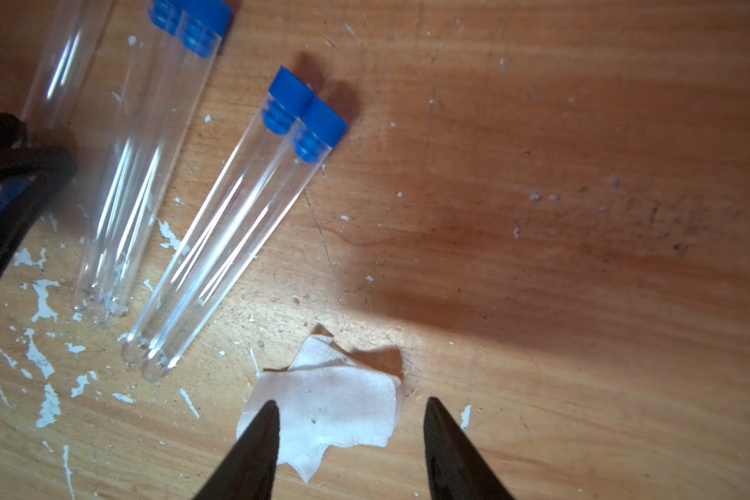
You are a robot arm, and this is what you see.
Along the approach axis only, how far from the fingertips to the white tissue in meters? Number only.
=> 0.034
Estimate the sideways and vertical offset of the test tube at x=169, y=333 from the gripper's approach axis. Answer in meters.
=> 0.102 left and 0.021 down
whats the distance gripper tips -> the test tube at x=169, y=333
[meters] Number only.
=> 0.120
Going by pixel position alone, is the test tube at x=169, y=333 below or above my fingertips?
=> above
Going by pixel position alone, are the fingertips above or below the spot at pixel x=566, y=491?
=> above
